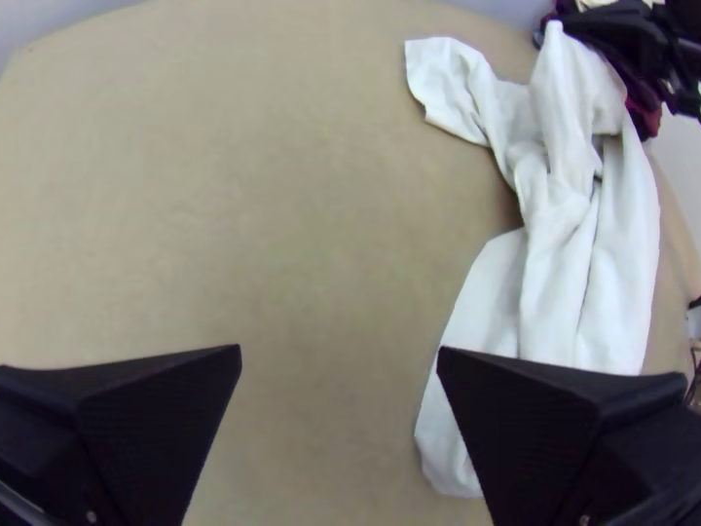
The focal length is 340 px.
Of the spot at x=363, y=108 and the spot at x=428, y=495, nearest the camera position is the spot at x=428, y=495.
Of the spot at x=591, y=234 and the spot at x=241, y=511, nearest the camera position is the spot at x=241, y=511.
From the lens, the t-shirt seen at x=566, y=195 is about 21.1 cm away.
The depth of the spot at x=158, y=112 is 22.4 cm.
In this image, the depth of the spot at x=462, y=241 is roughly 25.0 cm.
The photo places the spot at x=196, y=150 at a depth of 22.0 cm.
